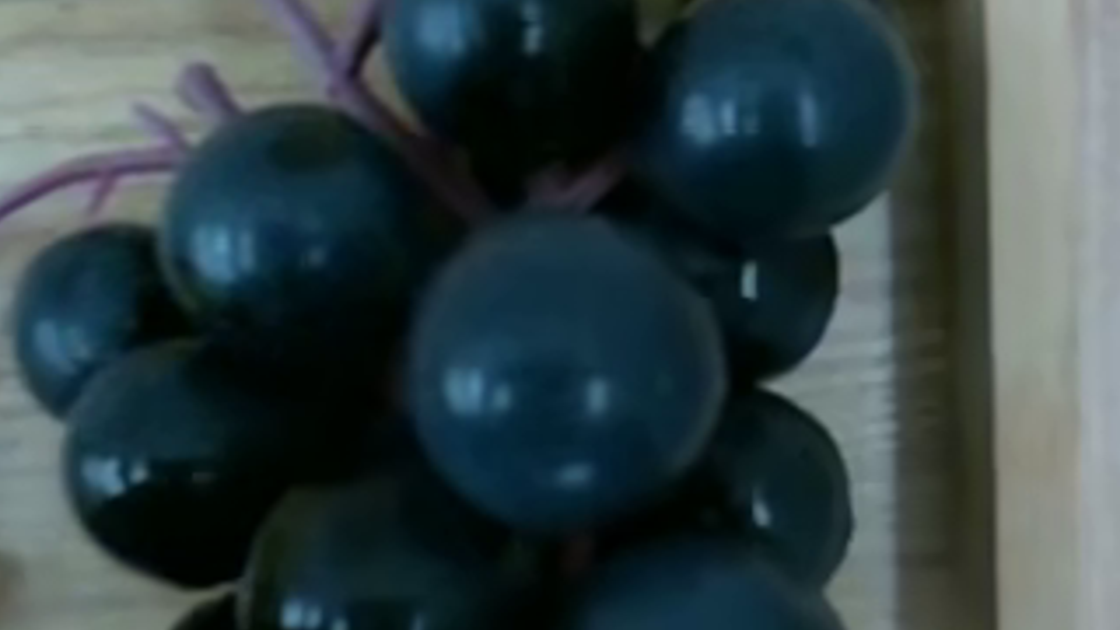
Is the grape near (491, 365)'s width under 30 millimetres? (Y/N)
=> Y.
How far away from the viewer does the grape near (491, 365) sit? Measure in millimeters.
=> Estimated at 80 millimetres.
